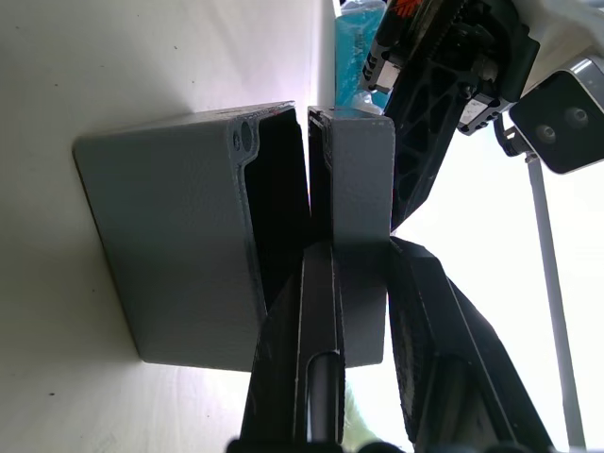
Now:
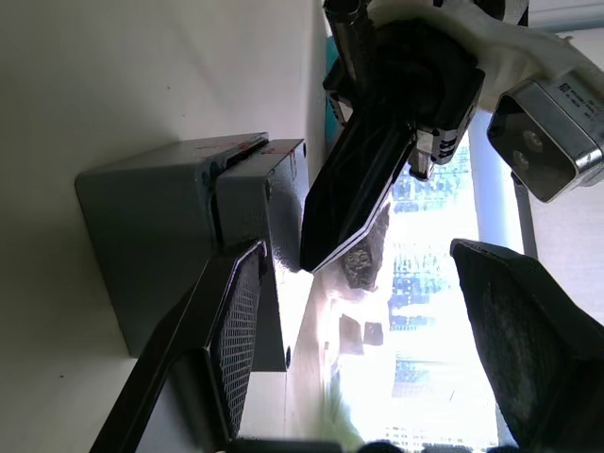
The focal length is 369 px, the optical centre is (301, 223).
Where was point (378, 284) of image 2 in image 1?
hidden
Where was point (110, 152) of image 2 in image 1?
[111, 115]
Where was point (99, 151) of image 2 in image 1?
[98, 113]
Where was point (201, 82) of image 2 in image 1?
[211, 47]
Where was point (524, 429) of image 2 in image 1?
on the gripper
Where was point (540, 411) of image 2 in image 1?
on the gripper
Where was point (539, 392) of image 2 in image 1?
on the gripper
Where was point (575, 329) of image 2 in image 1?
on the gripper
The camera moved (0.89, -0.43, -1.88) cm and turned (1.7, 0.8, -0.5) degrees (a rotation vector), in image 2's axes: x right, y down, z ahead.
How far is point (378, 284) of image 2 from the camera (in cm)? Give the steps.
In image 1: hidden, so can't triangulate
Depth by eye ~ 52.0 cm
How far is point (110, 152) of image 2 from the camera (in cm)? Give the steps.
In image 1: (111, 115)
Lens distortion: small
Without the rotation = (111, 115) rotated by (-1.7, -0.8, 0.5) degrees = (107, 124)
Disparity in y = 124 - 152 = -28 px
Pixels from centre = 124 - 223 = -99 px
Depth = (focal length * move down - pixels from centre * move ahead) / disparity = (369 * (-0.43) - (-99) * (-1.88)) / (-28) = (-158.67 - 186.12) / (-28) = -344.79 / (-28) = 12.3 cm
